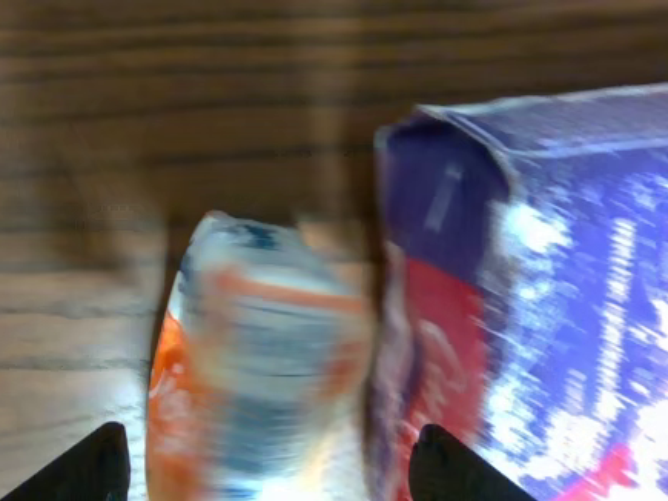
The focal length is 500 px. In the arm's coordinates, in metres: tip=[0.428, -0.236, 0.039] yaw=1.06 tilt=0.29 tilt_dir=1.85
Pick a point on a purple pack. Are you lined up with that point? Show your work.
Purple pack: pixel (567, 346)
Spot straight below the gripper: (253, 430)
Error right in the image ≈ 0.046 m
Error up in the image ≈ 0.026 m
Image right, in the arm's axes = (cos(yaw), sin(yaw)) = (cos(1.06), sin(1.06)) = (0.489, 0.872)
Image up, in the arm's axes = (-sin(yaw), cos(yaw)) = (-0.872, 0.489)
Move = error right × image right + error up × image up = 0.046 × (0.489, 0.872) + 0.026 × (-0.872, 0.489) = (0.000, 0.053) m
Target = tip + move = (0.428, -0.236) + (0.000, 0.053) = (0.428, -0.183) m
Length of the move = √(0.000² + 0.053²) = 0.053 m
Lined up (within 0.02 m)? 0.053 ≥ 0.02, so no
